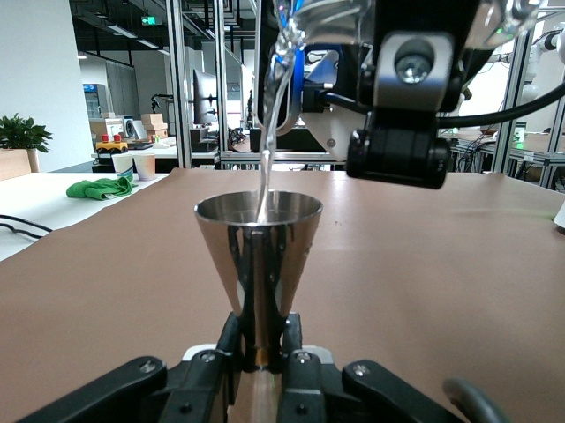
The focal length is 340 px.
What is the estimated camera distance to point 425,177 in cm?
15.9

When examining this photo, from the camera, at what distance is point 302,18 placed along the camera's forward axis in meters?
0.170

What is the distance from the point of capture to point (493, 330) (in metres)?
0.353

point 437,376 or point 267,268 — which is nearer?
point 267,268

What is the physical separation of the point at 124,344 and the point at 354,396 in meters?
0.297

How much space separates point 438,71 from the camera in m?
0.160

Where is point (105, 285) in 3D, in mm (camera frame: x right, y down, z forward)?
(-234, 91, 443)

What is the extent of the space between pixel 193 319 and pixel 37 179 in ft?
3.671

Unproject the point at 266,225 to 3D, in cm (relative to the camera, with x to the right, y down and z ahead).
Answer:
(-0.6, 0.3, 10.3)

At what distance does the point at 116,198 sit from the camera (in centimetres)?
92.7

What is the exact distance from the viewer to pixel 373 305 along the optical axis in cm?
39.9

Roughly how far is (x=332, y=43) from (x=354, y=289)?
12.37 inches

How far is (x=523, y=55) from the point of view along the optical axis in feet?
3.703

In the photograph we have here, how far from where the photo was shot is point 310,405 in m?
0.090

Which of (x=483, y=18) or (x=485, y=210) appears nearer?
(x=483, y=18)

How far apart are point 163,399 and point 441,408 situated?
0.083 metres

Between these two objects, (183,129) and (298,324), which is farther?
(183,129)

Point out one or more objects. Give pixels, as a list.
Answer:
- thin clear stream (267, 133)
